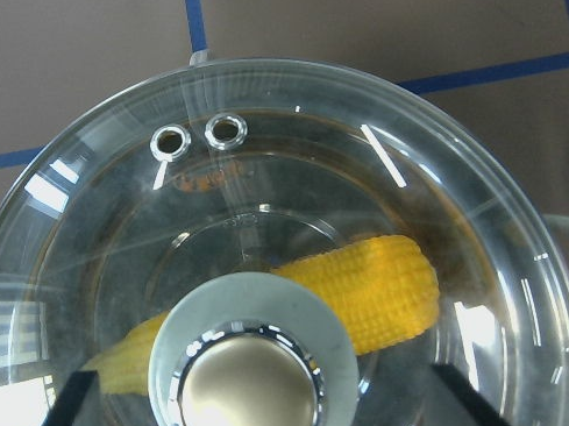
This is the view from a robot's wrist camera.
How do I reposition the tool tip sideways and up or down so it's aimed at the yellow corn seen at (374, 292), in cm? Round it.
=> right by 6cm, up by 0cm
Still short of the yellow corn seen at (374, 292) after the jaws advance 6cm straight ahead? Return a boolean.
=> true
